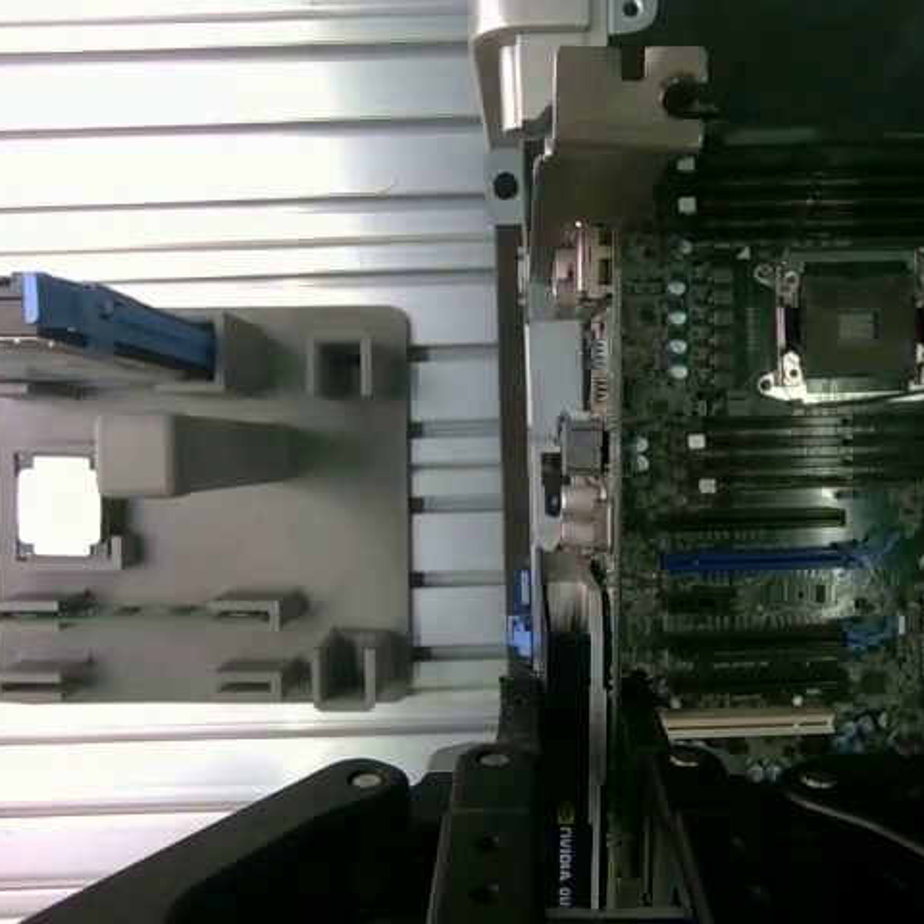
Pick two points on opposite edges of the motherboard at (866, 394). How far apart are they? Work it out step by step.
Real span ~ 30.1 cm
Endpoints: (866, 156), (866, 749)
Apparent span = 749 - 156 = 593 px
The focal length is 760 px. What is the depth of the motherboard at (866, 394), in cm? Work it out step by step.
Distance from the camera = focal length * real span / apparent span = 760 * 30.1 / 593 = 38.6 cm
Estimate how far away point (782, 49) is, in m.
0.28
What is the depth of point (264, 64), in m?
0.40
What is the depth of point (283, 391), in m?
0.40
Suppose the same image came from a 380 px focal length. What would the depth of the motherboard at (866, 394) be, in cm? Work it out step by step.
Distance from the camera = focal length * real span / apparent span = 380 * 30.1 / 593 = 19.3 cm
